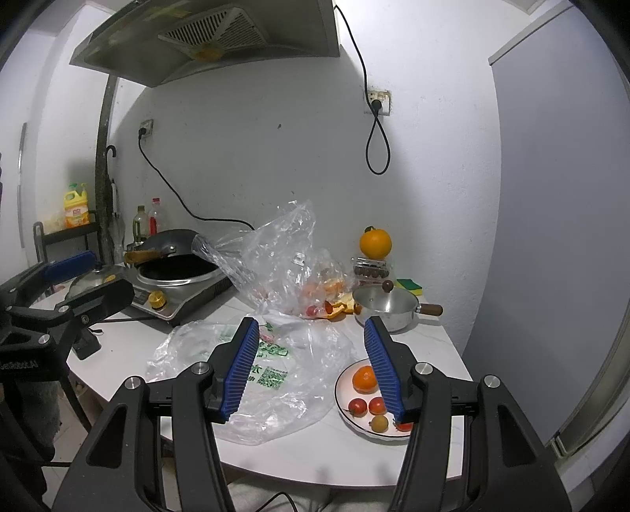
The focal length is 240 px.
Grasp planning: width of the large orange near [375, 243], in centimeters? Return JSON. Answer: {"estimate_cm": 9.7}
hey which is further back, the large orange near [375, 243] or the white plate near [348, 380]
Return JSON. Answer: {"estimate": "large orange"}
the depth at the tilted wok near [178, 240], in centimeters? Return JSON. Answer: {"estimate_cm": 65.9}
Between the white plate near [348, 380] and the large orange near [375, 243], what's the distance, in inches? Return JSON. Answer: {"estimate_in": 16.3}
